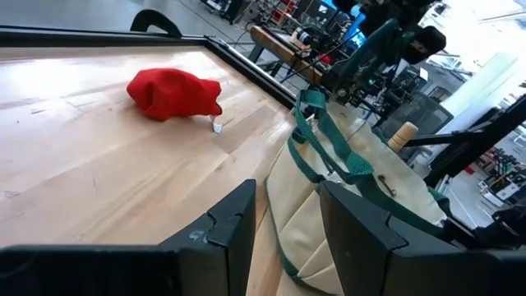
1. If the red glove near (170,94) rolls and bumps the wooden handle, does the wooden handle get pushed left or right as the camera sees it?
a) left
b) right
b
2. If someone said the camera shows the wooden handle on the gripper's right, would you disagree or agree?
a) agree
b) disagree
a
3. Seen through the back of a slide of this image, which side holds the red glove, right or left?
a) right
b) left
a
